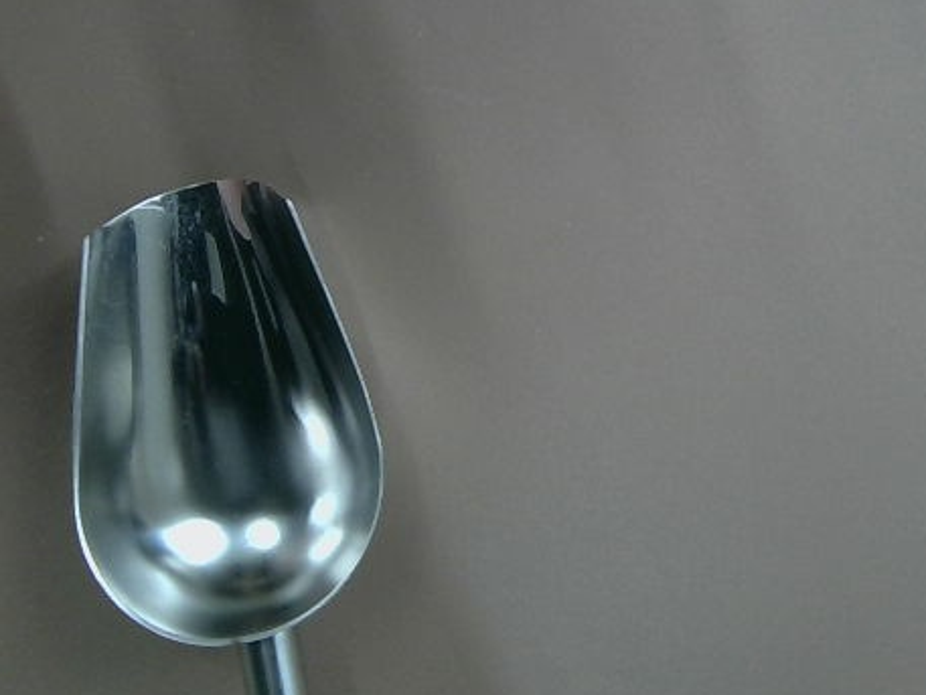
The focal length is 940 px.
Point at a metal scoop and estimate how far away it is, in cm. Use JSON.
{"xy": [227, 456], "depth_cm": 30.9}
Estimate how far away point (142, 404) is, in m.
0.307
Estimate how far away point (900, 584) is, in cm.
35.3
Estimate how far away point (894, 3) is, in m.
0.346
